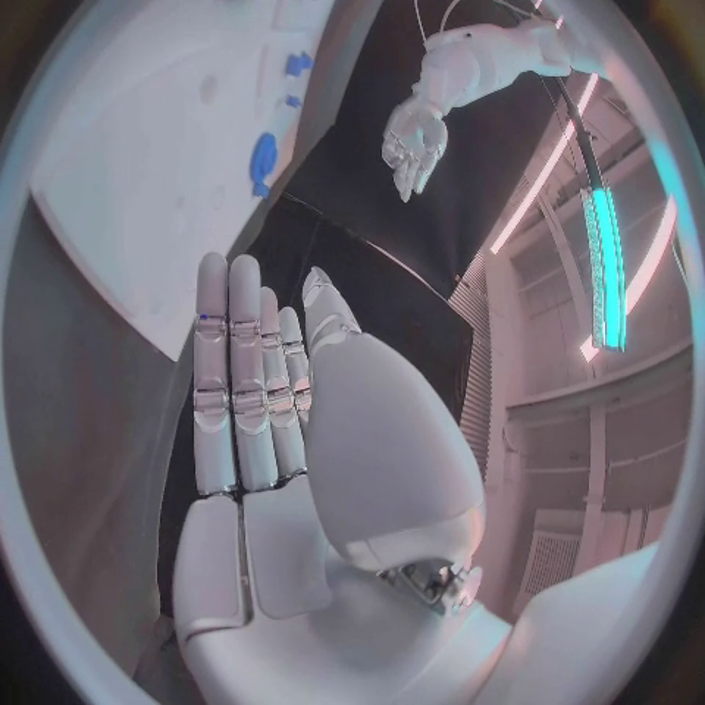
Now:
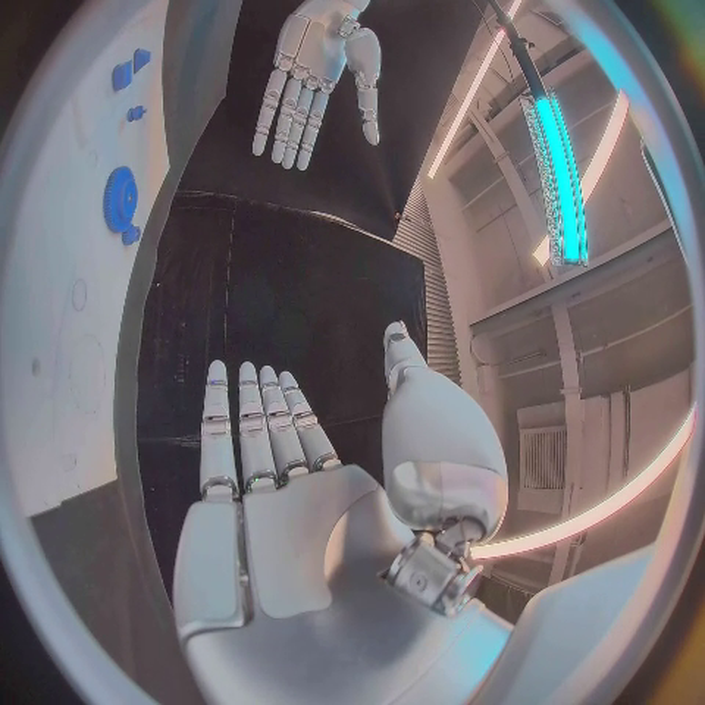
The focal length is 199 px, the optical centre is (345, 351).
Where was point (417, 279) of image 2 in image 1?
[465, 344]
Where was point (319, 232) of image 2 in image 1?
[386, 270]
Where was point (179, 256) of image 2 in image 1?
[262, 240]
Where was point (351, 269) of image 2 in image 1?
[407, 313]
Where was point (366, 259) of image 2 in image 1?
[422, 308]
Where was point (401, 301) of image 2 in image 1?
[446, 359]
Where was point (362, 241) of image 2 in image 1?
[421, 291]
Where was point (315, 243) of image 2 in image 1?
[380, 277]
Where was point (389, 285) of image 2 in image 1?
[439, 340]
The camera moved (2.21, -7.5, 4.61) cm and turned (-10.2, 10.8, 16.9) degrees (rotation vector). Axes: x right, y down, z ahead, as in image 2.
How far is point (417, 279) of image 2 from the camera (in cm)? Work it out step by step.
Match in image 1: (465, 344)
Lens distortion: too large to triangulate
Depth by eye ~ 119.7 cm
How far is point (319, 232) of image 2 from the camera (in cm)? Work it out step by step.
Match in image 1: (386, 270)
Lens distortion: too large to triangulate
Depth by eye ~ 86.5 cm
